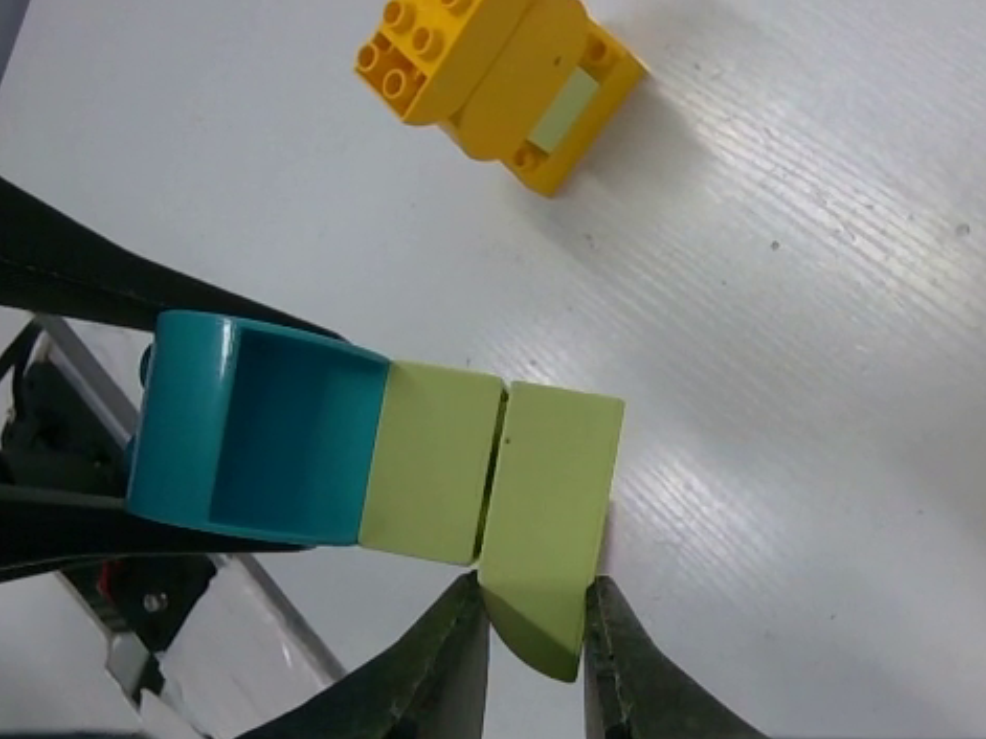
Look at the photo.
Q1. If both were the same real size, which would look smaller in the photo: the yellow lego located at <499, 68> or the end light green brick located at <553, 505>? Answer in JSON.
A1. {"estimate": "the yellow lego"}

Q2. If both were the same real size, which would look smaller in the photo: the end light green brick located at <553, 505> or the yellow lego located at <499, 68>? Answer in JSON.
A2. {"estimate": "the yellow lego"}

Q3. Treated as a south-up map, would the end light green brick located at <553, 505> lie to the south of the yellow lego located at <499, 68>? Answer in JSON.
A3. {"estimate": "no"}

